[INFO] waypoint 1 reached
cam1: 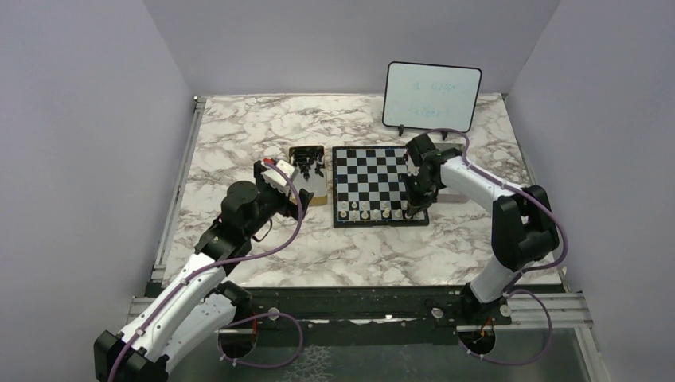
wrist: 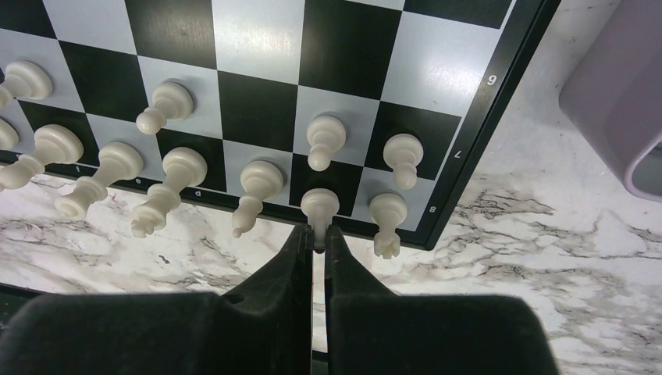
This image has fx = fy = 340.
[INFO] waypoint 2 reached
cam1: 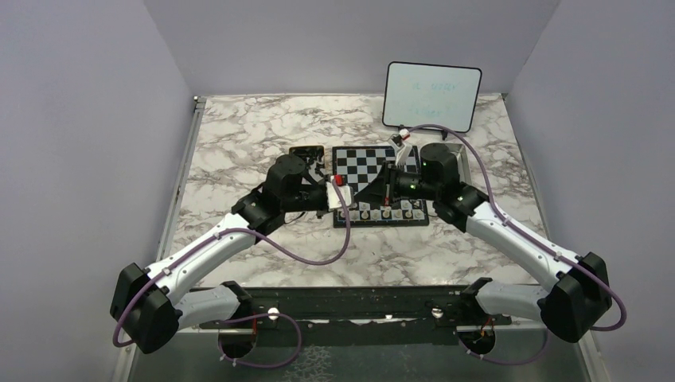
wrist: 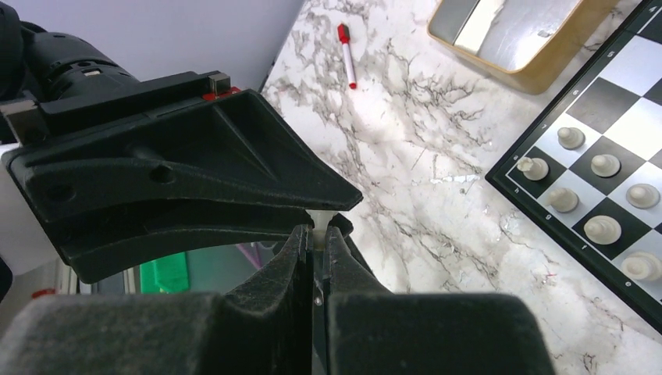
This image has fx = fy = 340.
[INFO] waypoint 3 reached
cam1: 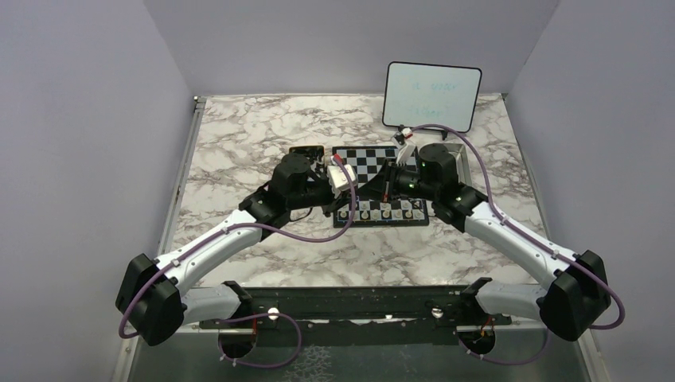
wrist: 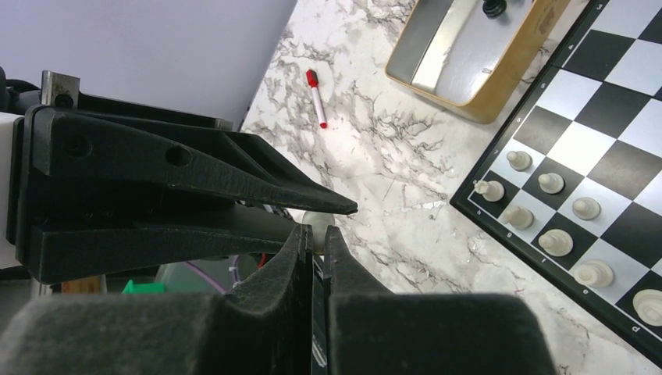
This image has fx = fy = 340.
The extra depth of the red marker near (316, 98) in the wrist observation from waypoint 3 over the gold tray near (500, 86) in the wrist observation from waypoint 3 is 22 cm.
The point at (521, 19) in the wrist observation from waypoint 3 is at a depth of 31 cm.
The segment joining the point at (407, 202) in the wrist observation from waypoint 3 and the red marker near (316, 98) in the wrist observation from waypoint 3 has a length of 23 cm.
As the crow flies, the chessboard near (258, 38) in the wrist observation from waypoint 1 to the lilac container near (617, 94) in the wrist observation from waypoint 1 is 12 cm.
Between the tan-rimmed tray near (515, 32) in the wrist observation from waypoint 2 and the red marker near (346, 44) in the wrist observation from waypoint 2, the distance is 24 cm.
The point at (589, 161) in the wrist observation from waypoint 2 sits 25 cm from the camera.
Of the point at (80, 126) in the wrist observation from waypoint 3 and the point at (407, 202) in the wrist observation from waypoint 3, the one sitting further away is the point at (407, 202) in the wrist observation from waypoint 3.
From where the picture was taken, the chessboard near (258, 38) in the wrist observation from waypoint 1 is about 12 cm away.
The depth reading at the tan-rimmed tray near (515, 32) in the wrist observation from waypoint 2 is 31 cm.
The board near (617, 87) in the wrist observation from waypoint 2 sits 24 cm from the camera.
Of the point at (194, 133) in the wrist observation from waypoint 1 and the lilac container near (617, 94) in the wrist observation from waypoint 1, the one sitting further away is the point at (194, 133) in the wrist observation from waypoint 1.
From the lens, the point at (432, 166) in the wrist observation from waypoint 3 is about 36 cm away.
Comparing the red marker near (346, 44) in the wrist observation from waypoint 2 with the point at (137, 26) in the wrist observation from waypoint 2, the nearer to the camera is the red marker near (346, 44) in the wrist observation from waypoint 2.
